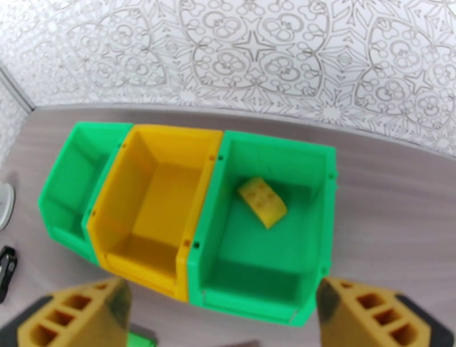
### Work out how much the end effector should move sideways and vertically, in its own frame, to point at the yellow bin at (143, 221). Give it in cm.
11.2 cm left, 10.7 cm down

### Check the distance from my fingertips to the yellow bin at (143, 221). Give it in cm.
23.7 cm

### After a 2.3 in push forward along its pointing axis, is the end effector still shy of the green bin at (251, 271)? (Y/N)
Y

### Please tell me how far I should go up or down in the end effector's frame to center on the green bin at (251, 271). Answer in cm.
12.9 cm down

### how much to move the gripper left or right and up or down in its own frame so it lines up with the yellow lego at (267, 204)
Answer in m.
0.044 m right, 0.067 m down

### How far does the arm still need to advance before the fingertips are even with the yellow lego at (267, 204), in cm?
16.5 cm

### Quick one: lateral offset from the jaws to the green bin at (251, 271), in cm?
2.6 cm right

